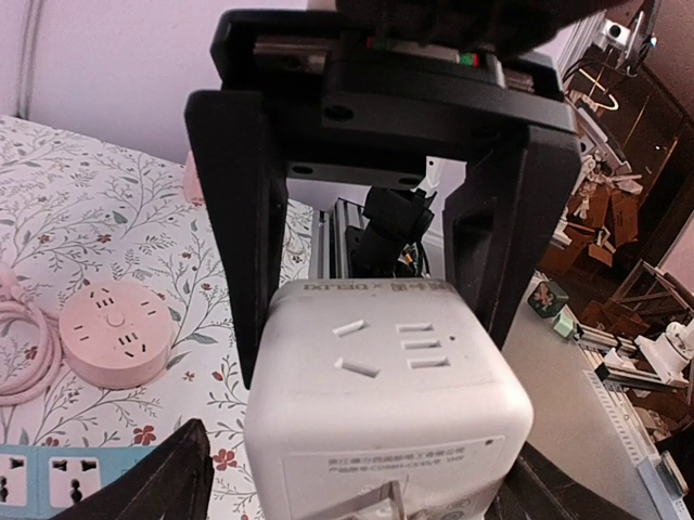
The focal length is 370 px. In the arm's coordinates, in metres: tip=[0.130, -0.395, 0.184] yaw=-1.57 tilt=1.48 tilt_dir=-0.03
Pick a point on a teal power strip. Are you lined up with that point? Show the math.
Teal power strip: pixel (90, 470)
Going straight down, the gripper lands at: (344, 445)
Error right in the picture: about -0.105 m
Error up in the picture: about 0.018 m, after correcting for the viewing angle (in raw pixels, the point is below the landing spot)
Picture right, in the arm's axes = (cos(yaw), sin(yaw)) = (cos(-1.57), sin(-1.57)) = (0.001, -1.000)
Picture up, in the arm's axes = (-sin(yaw), cos(yaw)) = (1.000, 0.001)
Move = error right * picture right + error up * picture up = -0.105 * (0.001, -1.000) + 0.018 * (1.000, 0.001) = (0.018, 0.105) m
Target = tip + move = (0.130, -0.395) + (0.018, 0.105) = (0.148, -0.290) m
Length of the move = sqrt(0.018^2 + 0.105^2) = 0.107 m
Lined up (within 0.02 m)? 0.107 >= 0.02, so no
